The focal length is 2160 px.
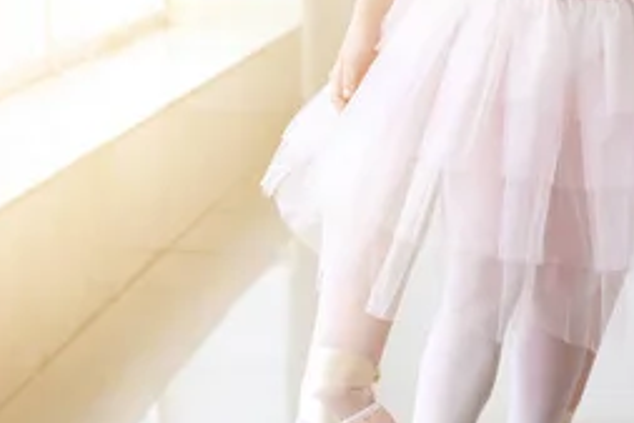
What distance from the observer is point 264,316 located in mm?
3571

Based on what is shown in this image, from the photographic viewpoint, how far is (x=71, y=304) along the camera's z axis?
3.37 meters

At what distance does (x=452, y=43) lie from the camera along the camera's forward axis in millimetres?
2127

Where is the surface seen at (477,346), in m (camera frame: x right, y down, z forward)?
(0.16, 0.13, 2.12)

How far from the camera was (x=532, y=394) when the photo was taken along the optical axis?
7.62ft

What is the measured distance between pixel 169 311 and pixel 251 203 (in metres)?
1.12

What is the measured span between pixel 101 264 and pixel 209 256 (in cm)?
52

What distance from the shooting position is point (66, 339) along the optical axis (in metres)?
3.33

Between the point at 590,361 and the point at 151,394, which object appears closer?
the point at 590,361

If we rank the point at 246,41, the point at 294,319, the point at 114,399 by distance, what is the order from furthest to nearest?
the point at 246,41
the point at 294,319
the point at 114,399

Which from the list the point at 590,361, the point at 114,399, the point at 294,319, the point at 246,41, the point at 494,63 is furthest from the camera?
the point at 246,41

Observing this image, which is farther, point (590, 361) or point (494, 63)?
point (590, 361)

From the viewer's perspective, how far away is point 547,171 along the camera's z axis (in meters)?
2.05

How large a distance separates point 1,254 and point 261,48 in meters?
2.19

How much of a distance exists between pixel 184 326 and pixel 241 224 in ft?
3.20

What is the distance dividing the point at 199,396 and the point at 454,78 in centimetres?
106

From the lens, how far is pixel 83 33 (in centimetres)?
473

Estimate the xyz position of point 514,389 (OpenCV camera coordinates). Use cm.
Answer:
(21, 19, 236)

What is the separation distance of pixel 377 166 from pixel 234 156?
2.77 meters

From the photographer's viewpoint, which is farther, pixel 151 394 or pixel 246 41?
pixel 246 41

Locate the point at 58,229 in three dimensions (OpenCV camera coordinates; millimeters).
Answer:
(-391, 27, 3259)

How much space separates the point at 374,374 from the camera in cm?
233

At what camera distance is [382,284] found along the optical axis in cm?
212
